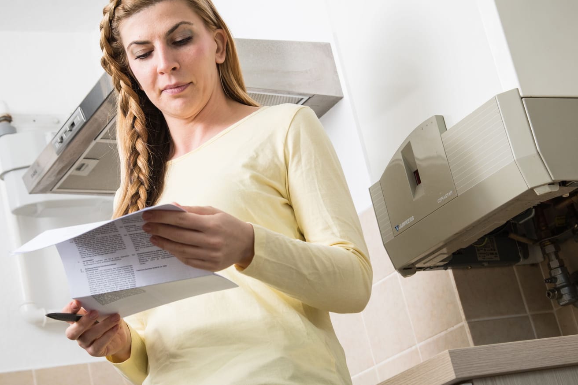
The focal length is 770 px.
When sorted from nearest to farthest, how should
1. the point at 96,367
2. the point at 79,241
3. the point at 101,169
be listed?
the point at 79,241 < the point at 101,169 < the point at 96,367

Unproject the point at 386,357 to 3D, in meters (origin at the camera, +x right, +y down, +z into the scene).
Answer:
(0.23, 0.39, 1.83)

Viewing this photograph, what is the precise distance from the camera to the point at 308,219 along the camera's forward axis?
1.14m

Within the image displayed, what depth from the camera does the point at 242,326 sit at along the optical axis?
3.45ft

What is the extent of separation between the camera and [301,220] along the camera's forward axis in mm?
1159

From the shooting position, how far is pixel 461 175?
1.33m

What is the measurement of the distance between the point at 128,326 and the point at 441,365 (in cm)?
50

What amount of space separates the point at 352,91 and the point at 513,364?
80cm

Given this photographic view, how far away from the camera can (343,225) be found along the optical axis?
113 cm

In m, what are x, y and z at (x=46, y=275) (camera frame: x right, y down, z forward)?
(-0.91, 0.31, 2.89)

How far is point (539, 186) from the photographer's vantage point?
118 centimetres

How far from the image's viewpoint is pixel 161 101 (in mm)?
1302

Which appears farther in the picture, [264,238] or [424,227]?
[424,227]

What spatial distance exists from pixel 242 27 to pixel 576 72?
1367 millimetres

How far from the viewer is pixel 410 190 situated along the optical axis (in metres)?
1.46

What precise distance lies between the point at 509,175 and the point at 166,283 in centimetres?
59

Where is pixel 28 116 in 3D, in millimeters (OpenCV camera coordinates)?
(-1037, -303, 3077)

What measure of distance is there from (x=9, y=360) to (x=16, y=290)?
26cm

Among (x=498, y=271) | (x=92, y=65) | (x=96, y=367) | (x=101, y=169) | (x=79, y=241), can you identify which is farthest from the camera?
(x=92, y=65)

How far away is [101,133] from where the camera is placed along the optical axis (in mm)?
2112

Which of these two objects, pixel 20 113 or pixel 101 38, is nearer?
pixel 101 38

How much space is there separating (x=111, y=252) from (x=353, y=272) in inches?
13.4

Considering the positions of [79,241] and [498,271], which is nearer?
[79,241]
